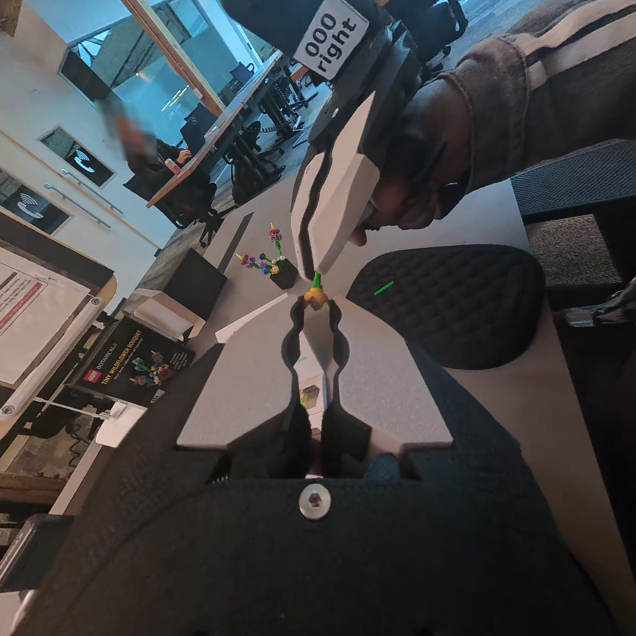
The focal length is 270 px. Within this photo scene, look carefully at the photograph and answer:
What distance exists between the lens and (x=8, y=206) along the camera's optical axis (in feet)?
11.08

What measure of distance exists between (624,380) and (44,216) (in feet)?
17.74

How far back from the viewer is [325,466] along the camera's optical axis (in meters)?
0.23

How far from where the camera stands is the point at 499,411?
19.0cm

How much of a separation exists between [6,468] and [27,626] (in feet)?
14.33

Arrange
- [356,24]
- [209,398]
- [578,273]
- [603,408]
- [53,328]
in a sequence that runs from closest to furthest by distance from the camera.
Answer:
[209,398], [356,24], [603,408], [53,328], [578,273]

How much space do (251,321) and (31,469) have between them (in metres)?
3.84

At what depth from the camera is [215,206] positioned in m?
4.17

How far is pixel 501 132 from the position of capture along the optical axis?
6.52 inches

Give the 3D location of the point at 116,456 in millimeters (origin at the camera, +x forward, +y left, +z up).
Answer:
(60, 46, -32)

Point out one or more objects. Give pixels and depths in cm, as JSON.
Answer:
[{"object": "white table", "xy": [499, 396], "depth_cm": 19.5}, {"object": "loose green stem", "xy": [383, 288], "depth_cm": 29.0}]

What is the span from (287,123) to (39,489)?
4.57 meters

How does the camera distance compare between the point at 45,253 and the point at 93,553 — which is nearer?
the point at 93,553

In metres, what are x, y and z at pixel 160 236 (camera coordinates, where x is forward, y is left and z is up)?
(4.796, 2.837, 1.462)

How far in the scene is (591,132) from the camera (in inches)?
6.63

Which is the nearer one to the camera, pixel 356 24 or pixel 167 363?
pixel 356 24

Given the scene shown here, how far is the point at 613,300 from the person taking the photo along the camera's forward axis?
0.786ft

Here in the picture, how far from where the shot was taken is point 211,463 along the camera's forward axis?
5.9 centimetres
